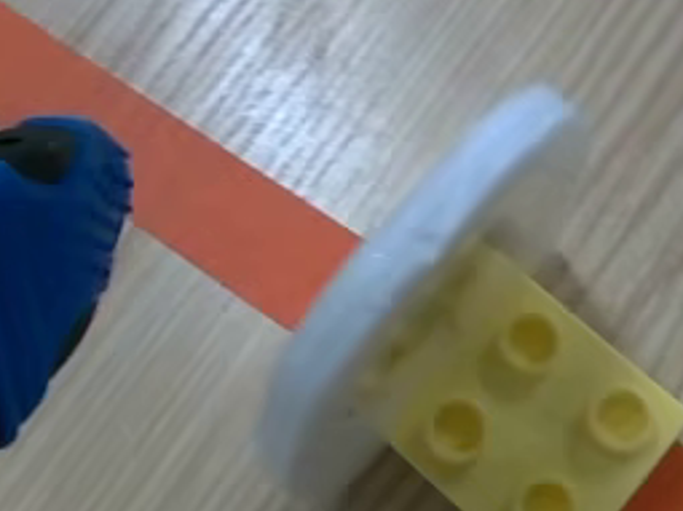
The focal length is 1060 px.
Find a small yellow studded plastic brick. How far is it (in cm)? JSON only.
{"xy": [526, 418], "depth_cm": 15.9}
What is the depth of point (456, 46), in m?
0.205
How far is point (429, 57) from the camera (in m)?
0.205
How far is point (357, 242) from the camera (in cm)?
19.3
